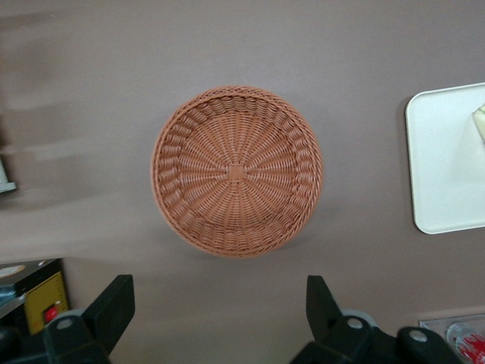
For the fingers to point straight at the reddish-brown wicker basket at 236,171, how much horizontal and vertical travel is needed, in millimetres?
0 millimeters to the right / 16 millimeters up

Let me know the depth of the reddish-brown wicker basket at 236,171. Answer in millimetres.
541 millimeters

